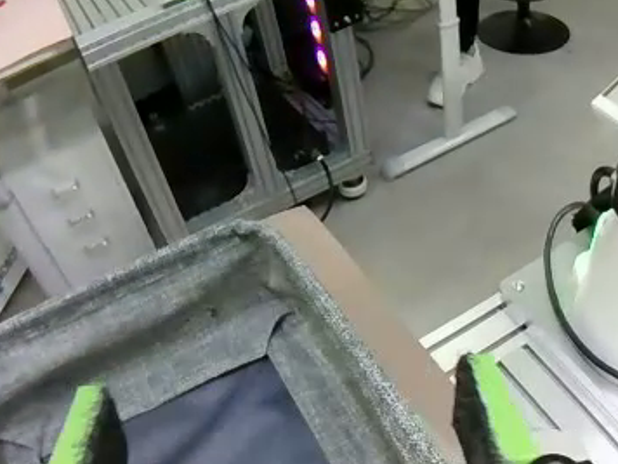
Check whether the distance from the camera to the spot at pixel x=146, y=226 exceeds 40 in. Yep.
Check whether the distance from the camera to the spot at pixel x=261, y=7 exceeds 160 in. Nope.
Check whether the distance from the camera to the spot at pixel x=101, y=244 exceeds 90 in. Nope.
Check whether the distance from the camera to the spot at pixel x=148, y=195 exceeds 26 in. Yep.
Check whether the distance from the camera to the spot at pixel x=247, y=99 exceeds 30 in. Yep.
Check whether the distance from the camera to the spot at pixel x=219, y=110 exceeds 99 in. Nope.
